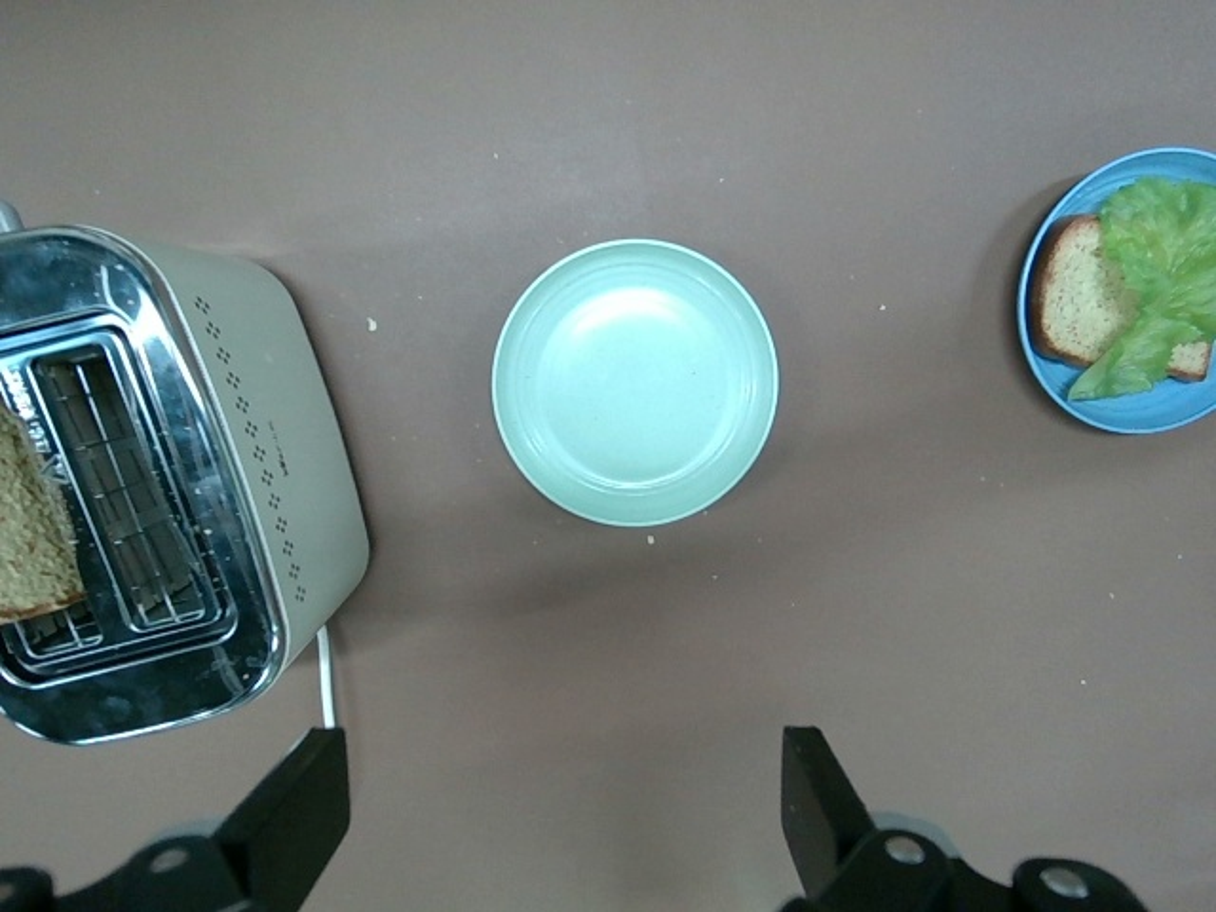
In this image, is the blue plate at (635,360) narrower than 0.36 metres? True or false?
true

How far is the toaster at (162,380) from me, looking through this camera? Tell me briefly.
Close to 0.341 metres.

